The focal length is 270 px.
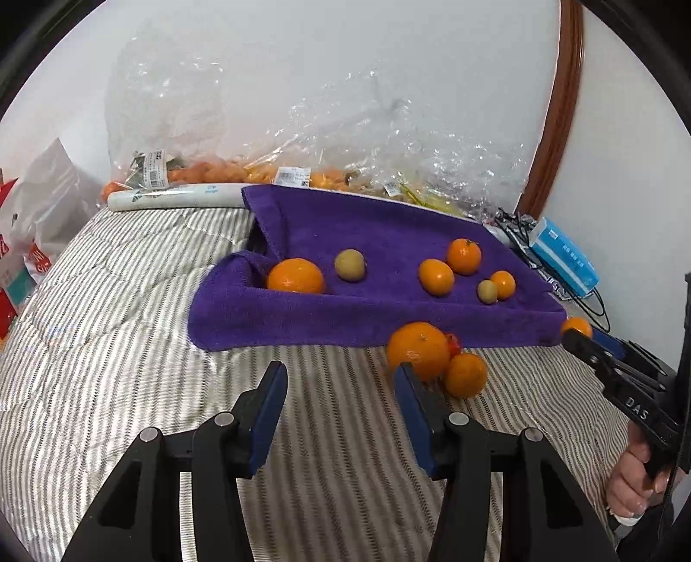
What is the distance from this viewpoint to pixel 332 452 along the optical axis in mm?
126

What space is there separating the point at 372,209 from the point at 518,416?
287 mm

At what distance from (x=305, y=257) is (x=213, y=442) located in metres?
0.206

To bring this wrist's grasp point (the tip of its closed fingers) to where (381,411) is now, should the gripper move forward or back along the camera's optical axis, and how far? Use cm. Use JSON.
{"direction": "forward", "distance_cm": 2.1}

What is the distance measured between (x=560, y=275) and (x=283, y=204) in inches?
18.99

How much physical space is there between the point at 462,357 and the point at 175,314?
0.209m

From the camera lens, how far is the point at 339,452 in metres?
0.127

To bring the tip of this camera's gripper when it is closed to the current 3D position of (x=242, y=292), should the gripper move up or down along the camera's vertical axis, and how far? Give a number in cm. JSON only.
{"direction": "up", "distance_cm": 4.0}

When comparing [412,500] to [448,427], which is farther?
[412,500]

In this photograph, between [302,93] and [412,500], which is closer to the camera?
[412,500]

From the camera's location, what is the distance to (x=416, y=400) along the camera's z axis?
9.0cm

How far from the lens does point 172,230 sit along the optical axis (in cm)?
25.7

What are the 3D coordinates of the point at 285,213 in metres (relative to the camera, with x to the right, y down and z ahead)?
(-0.065, -0.101, 0.294)

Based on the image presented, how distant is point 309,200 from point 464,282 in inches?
8.14

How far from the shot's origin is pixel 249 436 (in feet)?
0.231

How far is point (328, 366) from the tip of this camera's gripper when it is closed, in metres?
0.041

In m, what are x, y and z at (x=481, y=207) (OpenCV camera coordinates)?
(0.227, -0.149, 0.366)

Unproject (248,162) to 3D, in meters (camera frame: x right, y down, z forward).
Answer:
(-0.151, -0.223, 0.371)

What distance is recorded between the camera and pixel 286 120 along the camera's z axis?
0.347m

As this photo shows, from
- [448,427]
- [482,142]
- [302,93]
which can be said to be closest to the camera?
[448,427]

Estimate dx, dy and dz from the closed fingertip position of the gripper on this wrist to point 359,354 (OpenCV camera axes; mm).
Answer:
(13, 3, 53)

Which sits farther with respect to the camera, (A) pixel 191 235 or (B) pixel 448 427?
(A) pixel 191 235

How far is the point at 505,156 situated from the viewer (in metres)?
0.432

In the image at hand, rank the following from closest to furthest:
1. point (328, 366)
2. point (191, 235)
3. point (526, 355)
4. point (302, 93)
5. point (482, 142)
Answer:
point (328, 366) < point (526, 355) < point (191, 235) < point (302, 93) < point (482, 142)

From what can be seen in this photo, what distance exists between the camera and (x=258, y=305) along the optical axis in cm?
15.4

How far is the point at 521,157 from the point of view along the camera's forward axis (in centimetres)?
51.0

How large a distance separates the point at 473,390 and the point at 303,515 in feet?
0.422
